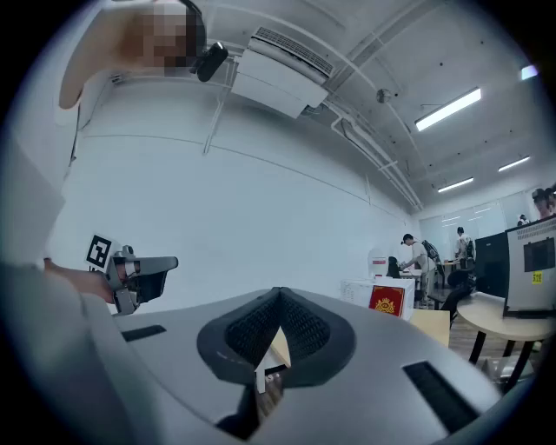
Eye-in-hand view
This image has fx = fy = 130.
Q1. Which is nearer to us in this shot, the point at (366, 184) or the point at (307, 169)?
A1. the point at (307, 169)

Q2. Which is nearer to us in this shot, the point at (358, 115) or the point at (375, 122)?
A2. the point at (358, 115)

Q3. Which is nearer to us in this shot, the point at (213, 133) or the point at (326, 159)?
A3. the point at (213, 133)

